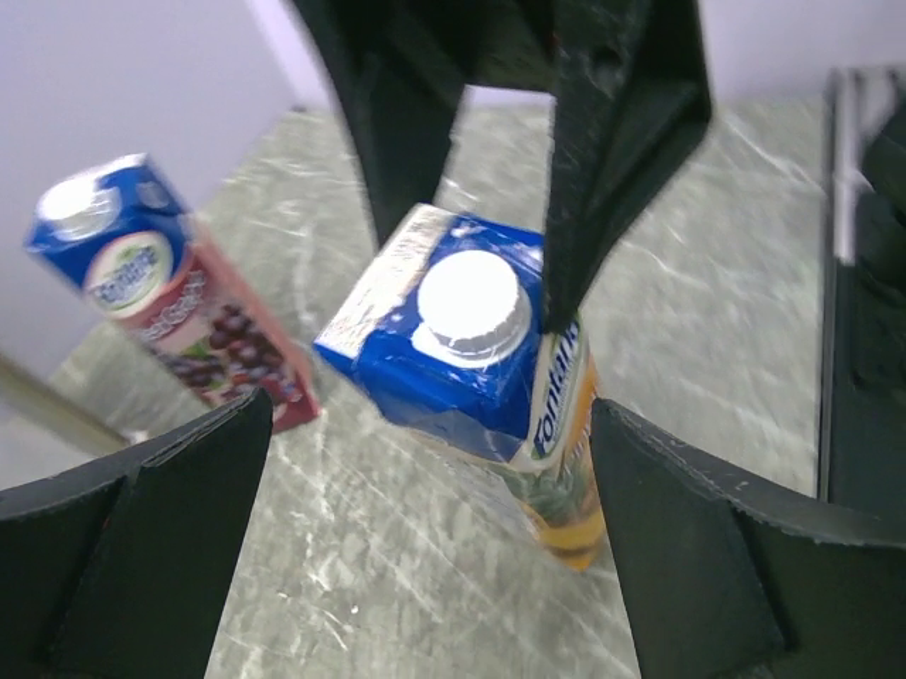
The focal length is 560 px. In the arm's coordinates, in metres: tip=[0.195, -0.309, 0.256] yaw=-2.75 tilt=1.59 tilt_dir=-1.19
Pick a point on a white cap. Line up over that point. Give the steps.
White cap: pixel (473, 300)
Where the gripper would land: (436, 422)
Offset right in the image ≈ 0.015 m
Offset up in the image ≈ 0.024 m
Image right, in the arm's axes = (cos(yaw), sin(yaw)) = (cos(-2.75), sin(-2.75)) = (-0.924, -0.382)
Image up, in the arm's axes = (-sin(yaw), cos(yaw)) = (0.382, -0.924)
Move = offset right * image right + offset up * image up = 0.015 * (-0.924, -0.382) + 0.024 * (0.382, -0.924) = (-0.005, -0.028) m
New position = tip + move = (0.195, -0.309) + (-0.005, -0.028) = (0.190, -0.337) m
Length of the move = sqrt((-0.005)^2 + (-0.028)^2) = 0.028 m
Lined up before the move (within 0.02 m)? 0.028 >= 0.02, so no
